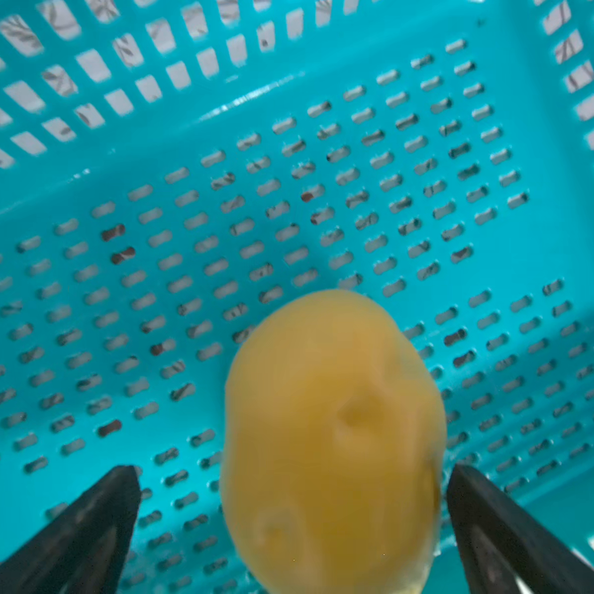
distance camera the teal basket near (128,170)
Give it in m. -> 0.127 meters
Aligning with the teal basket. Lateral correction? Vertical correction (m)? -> 0.061 meters to the left, then 0.071 meters up
